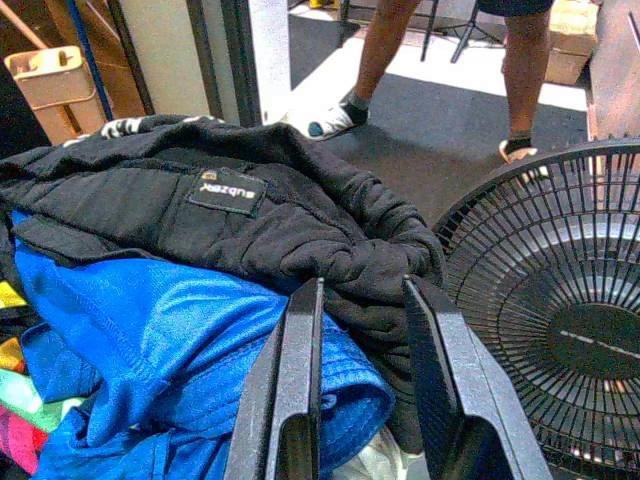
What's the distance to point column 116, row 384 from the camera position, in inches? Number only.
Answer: 5.8
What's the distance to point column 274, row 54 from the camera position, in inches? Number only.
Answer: 43.4
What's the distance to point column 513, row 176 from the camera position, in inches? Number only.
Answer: 12.4
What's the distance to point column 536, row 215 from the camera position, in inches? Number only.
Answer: 12.8
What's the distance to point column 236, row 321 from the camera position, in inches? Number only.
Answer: 6.3
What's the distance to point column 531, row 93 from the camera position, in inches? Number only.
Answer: 41.8
